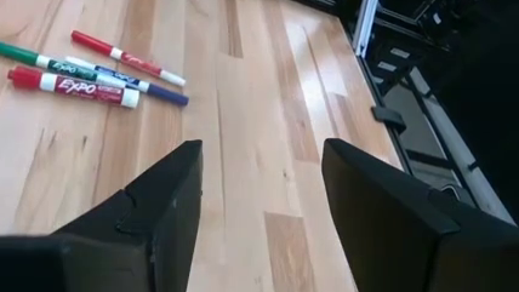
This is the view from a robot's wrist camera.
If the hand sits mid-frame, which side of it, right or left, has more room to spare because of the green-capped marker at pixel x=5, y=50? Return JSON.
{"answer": "right"}
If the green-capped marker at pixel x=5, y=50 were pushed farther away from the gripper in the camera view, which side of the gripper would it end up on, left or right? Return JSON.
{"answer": "left"}
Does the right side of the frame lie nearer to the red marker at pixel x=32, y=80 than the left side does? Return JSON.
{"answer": "no"}
